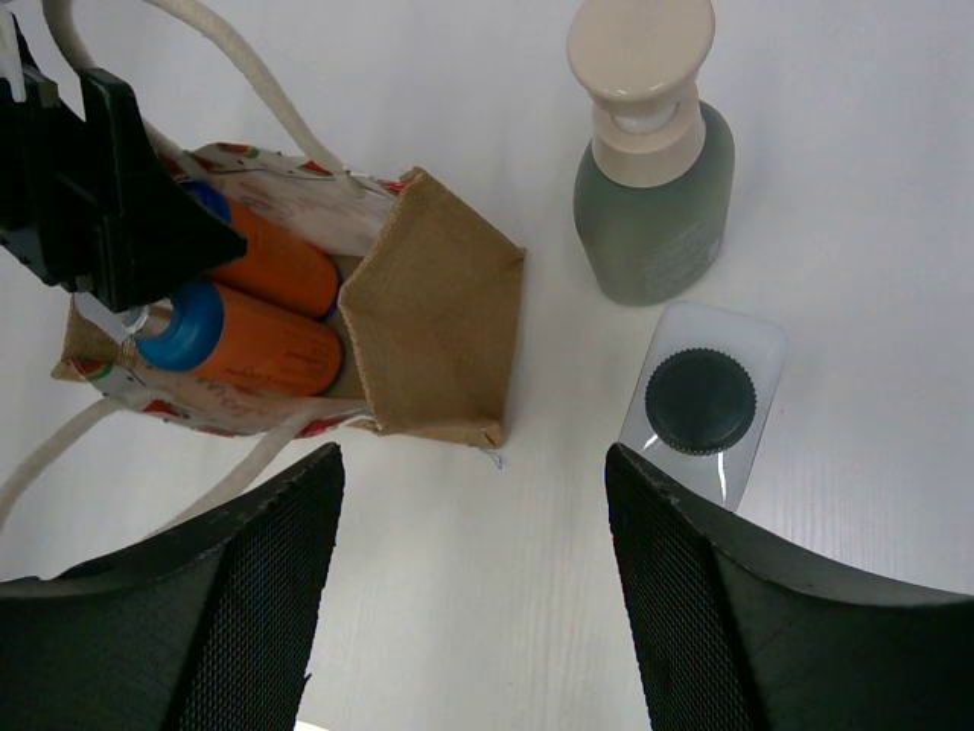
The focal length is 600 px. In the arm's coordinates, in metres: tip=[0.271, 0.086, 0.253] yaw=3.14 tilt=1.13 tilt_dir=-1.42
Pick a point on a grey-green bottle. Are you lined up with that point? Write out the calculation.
Grey-green bottle: at (655, 191)
Where the gripper would land, going straight down: (594, 489)
Error right in the picture ≈ 0.048 m
Error up in the picture ≈ 0.119 m
Picture right, in the arm's axes = (cos(yaw), sin(yaw)) = (cos(3.14), sin(3.14)) = (-1.000, 0.002)
Picture up, in the arm's axes = (-sin(yaw), cos(yaw)) = (-0.002, -1.000)
Move = error right × picture right + error up × picture up = 0.048 × (-1.000, 0.002) + 0.119 × (-0.002, -1.000) = (-0.048, -0.119) m
Goal = tip + move = (0.271, 0.086) + (-0.048, -0.119) = (0.223, -0.033) m
Distance to move = √((-0.048)² + (-0.119)²) = 0.128 m
Lined up (within 0.02 m)? 0.128 ≥ 0.02, so no
